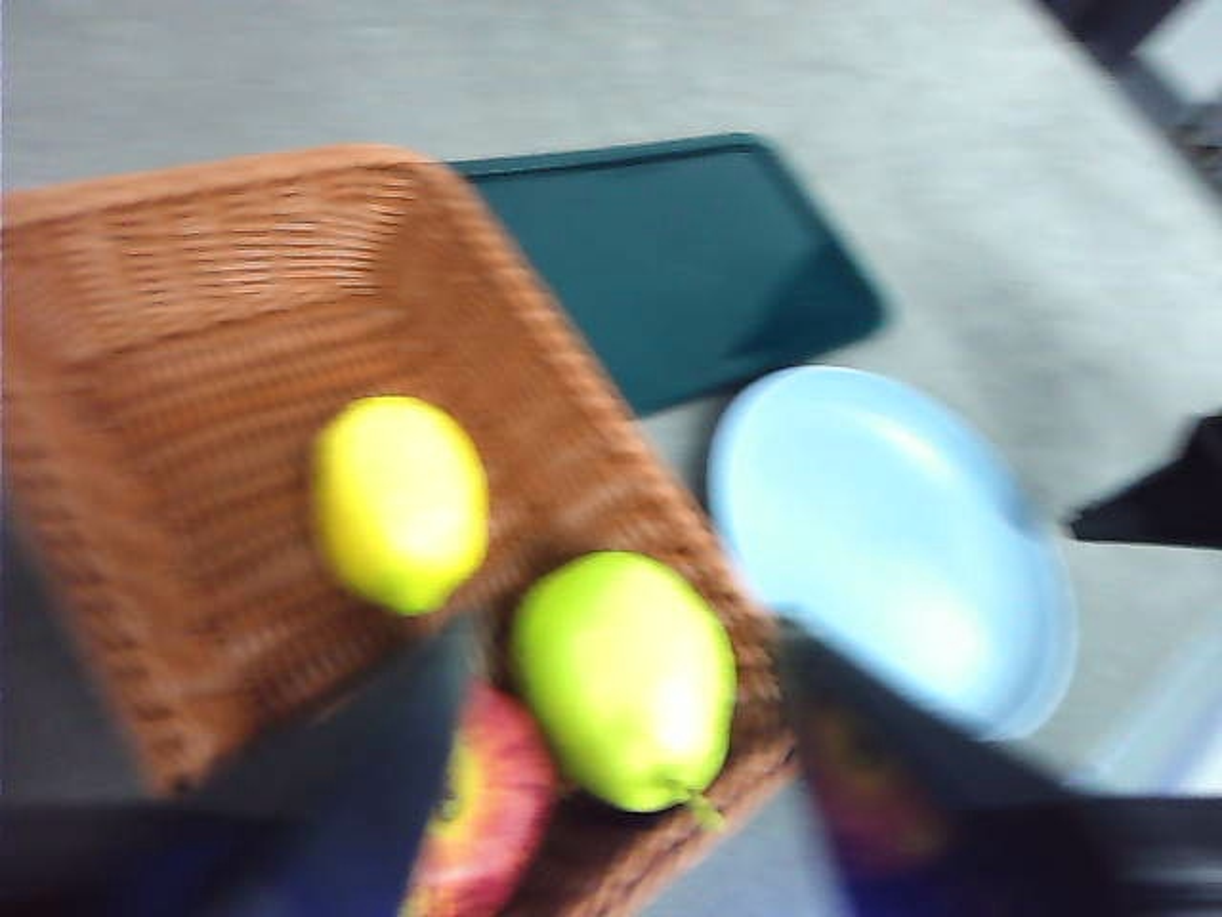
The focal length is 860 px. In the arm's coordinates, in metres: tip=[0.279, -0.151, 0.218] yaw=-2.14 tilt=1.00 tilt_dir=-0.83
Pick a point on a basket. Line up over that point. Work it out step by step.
Basket: pixel (174, 285)
Spot straight below the gripper: (409, 859)
Offset right in the picture: about -0.120 m
Offset up in the picture: about 0.193 m
Picture right, in the arm's axes = (cos(yaw), sin(yaw)) = (cos(-2.14), sin(-2.14)) = (-0.539, -0.842)
Picture up, in the arm's axes = (-sin(yaw), cos(yaw)) = (0.842, -0.539)
Move = offset right * picture right + offset up * picture up = -0.120 * (-0.539, -0.842) + 0.193 * (0.842, -0.539) = (0.227, -0.003) m
Goal = tip + move = (0.279, -0.151) + (0.227, -0.003) = (0.506, -0.154) m
Distance to move = sqrt(0.227^2 + (-0.003)^2) = 0.227 m
Lined up to begin with (within 0.02 m)? 0.227 >= 0.02, so no
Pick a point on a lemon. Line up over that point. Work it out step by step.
Lemon: pixel (400, 501)
Spot straight below the gripper: (409, 859)
Offset right in the picture: about -0.026 m
Offset up in the picture: about 0.100 m
Picture right, in the arm's axes = (cos(yaw), sin(yaw)) = (cos(-2.14), sin(-2.14)) = (-0.539, -0.842)
Picture up, in the arm's axes = (-sin(yaw), cos(yaw)) = (0.842, -0.539)
Move = offset right * picture right + offset up * picture up = -0.026 * (-0.539, -0.842) + 0.100 * (0.842, -0.539) = (0.098, -0.032) m
Goal = tip + move = (0.279, -0.151) + (0.098, -0.032) = (0.377, -0.183) m
Distance to move = sqrt(0.098^2 + (-0.032)^2) = 0.103 m
Lined up to begin with (within 0.02 m)? 0.103 >= 0.02, so no
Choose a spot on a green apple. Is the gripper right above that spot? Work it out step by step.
Green apple: pixel (627, 677)
Spot straight below the gripper: (409, 859)
Offset right in the picture: about 0.049 m
Offset up in the picture: about 0.043 m
Picture right, in the arm's axes = (cos(yaw), sin(yaw)) = (cos(-2.14), sin(-2.14)) = (-0.539, -0.842)
Picture up, in the arm's axes = (-sin(yaw), cos(yaw)) = (0.842, -0.539)
Move = offset right * picture right + offset up * picture up = 0.049 * (-0.539, -0.842) + 0.043 * (0.842, -0.539) = (0.010, -0.064) m
Goal = tip + move = (0.279, -0.151) + (0.010, -0.064) = (0.289, -0.215) m
Distance to move = sqrt(0.010^2 + (-0.064)^2) = 0.065 m
Lined up (within 0.02 m)? 0.065 >= 0.02, so no
